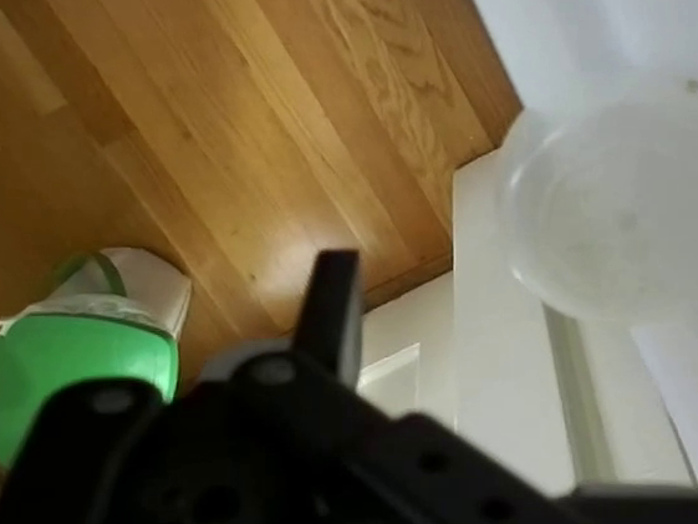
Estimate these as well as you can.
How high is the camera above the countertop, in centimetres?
The camera is at 16.5cm.
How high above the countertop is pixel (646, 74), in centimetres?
Its height is 0.0cm.
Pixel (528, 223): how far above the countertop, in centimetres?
Its height is 1.6cm.
